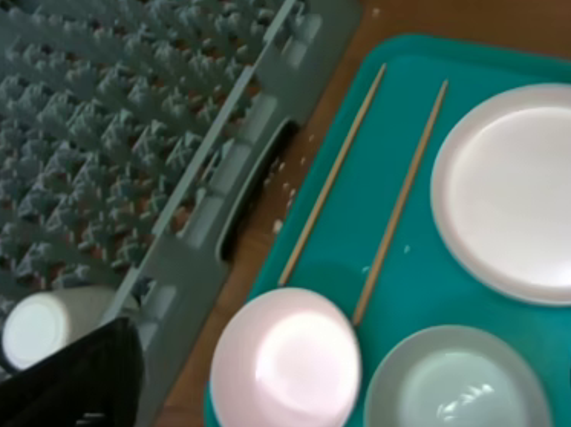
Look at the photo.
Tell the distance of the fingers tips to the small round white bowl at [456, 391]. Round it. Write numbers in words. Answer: Thirty-one centimetres.
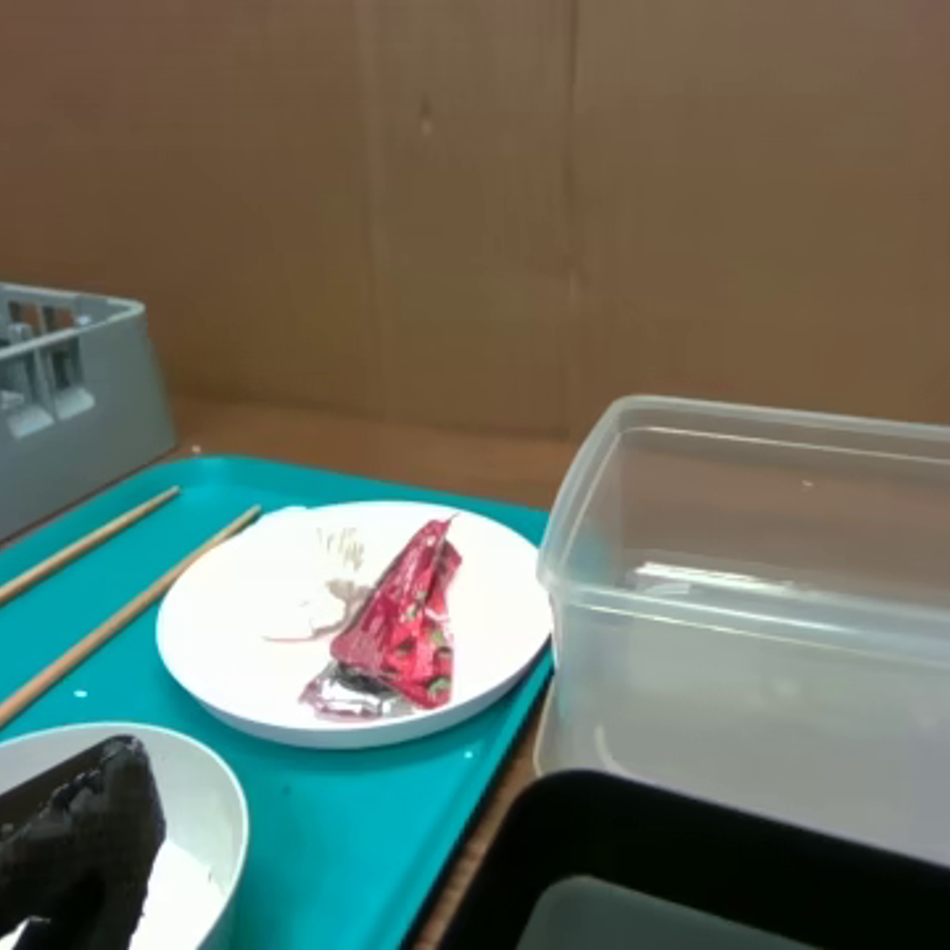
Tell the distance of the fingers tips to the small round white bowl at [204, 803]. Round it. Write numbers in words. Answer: Twenty-three centimetres.
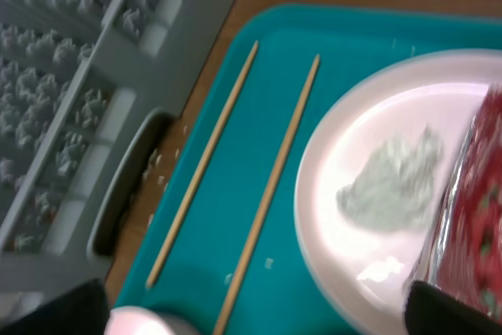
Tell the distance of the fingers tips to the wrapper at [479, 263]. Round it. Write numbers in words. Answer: Fifteen centimetres.
